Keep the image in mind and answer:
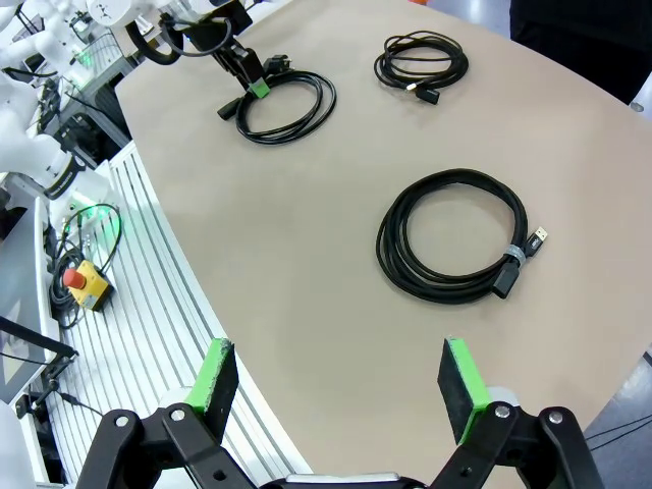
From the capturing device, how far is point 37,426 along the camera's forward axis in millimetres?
568

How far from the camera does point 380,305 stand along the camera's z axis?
358 millimetres

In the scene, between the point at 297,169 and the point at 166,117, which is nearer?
the point at 297,169

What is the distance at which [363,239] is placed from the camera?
396 mm

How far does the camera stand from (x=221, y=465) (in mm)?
75

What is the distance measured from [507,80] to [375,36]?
0.829 ft

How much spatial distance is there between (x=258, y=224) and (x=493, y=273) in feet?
0.91

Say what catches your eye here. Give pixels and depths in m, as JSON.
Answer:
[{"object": "red stop button", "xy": [76, 280], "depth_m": 0.622}]

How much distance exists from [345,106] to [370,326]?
31.7 centimetres

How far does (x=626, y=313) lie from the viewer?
27.2 cm

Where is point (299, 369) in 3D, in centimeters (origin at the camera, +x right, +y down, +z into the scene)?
(-2.9, 11.7, 35.3)

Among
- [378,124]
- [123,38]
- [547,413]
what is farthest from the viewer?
[123,38]

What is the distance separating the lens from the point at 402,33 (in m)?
0.55

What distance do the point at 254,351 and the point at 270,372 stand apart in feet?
0.10

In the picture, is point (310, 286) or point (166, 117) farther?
point (166, 117)

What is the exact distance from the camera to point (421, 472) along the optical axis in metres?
0.28

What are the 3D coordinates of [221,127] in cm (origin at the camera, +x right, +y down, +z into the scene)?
(-17.5, -20.4, 56.7)

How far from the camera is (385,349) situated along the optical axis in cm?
33.7
